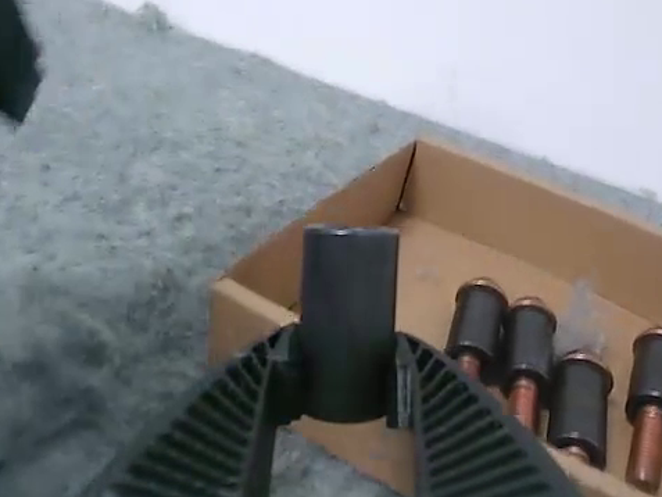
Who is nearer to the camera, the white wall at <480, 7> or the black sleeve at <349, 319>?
The black sleeve
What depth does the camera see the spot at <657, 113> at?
~37.3 cm
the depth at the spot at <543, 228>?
~27.6 cm
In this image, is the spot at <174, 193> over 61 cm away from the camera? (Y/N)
N
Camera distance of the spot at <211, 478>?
~8.6 cm
